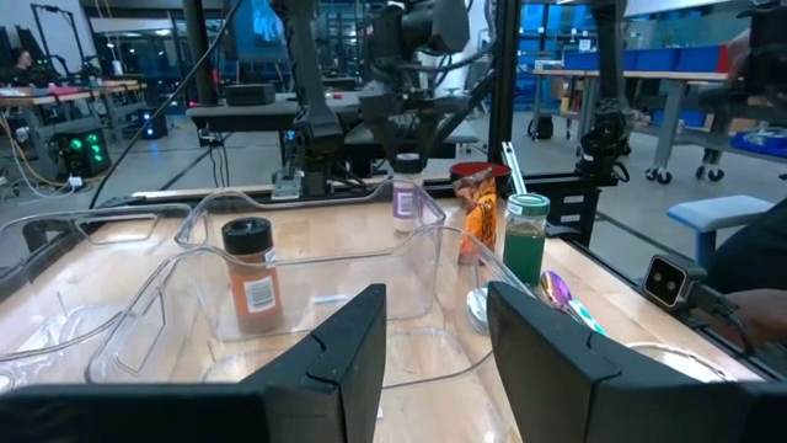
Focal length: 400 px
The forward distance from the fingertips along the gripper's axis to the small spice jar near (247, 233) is 24.1 centimetres.
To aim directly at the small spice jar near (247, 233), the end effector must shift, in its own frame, down.
